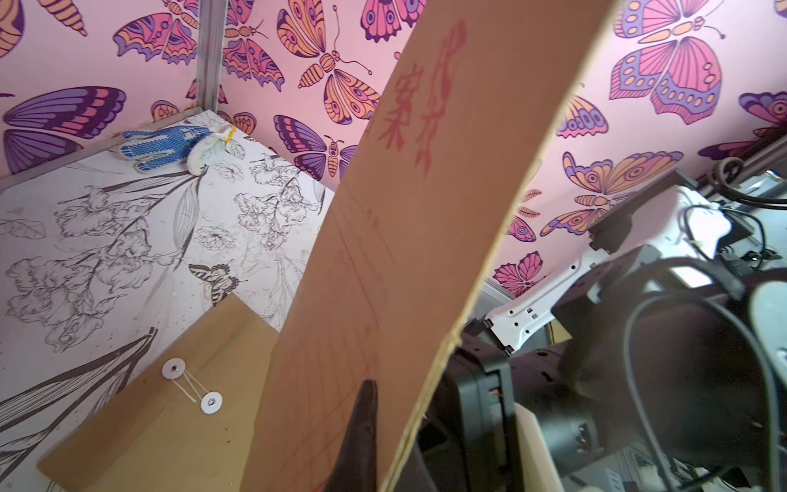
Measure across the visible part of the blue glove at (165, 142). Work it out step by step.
Actual size ≈ 7.5 cm
Edge pixels: (164, 128), (168, 164)
Size in pixels = sqrt((168 - 164)^2 + (164 - 128)^2) = 36 px
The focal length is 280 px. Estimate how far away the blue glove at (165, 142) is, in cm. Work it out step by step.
Depth = focal length * actual size / size in pixels = 280 * 7.5 / 36 = 58.3 cm
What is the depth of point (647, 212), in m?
0.29
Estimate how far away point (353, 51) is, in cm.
56.7
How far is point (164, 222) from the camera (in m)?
0.47
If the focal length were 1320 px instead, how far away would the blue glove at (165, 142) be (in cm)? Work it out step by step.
Depth = focal length * actual size / size in pixels = 1320 * 7.5 / 36 = 275.0 cm
